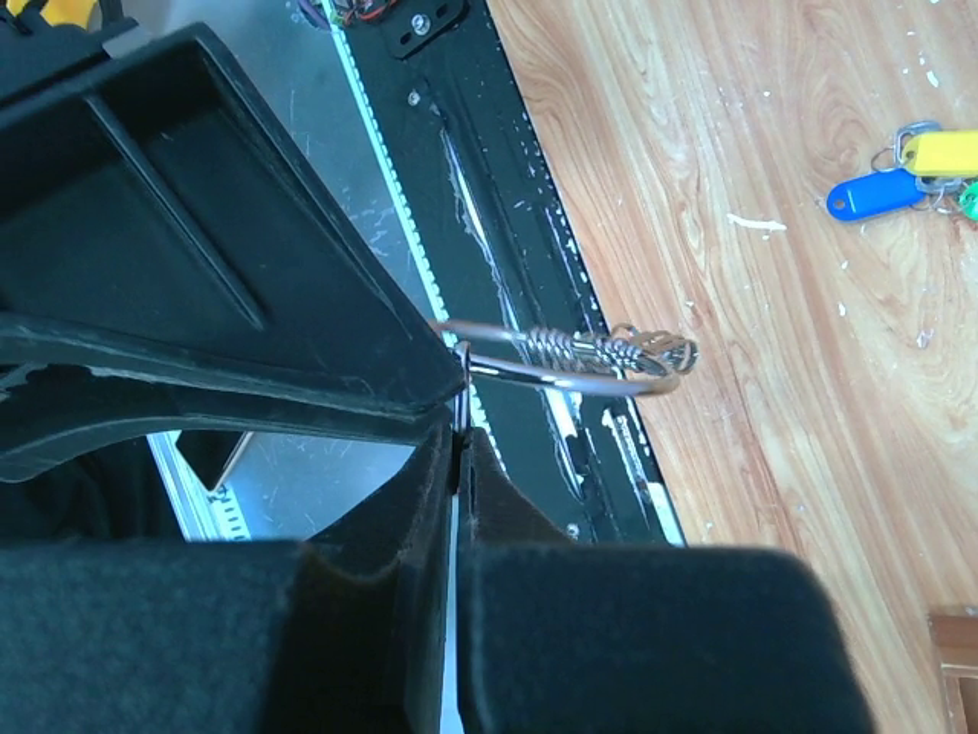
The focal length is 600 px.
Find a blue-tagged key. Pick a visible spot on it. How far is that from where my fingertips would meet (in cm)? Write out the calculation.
Where the fingertips would meet: at (458, 441), depth ≈ 14.9 cm
Blue-tagged key: at (880, 191), depth ≈ 31.8 cm
Ahead = object depth - fingertip depth = 31.8 - 14.9 = 16.9 cm
Right of the fingertips ≈ 22.1 cm
Down from the fingertips ≈ -11.2 cm
Total distance = √(ahead² + right² + down²) = √(16.9² + 22.1² + (-11.2)²) = 30.0 cm
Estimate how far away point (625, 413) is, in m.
0.422
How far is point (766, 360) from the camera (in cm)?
37.1
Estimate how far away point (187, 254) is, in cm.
10.6
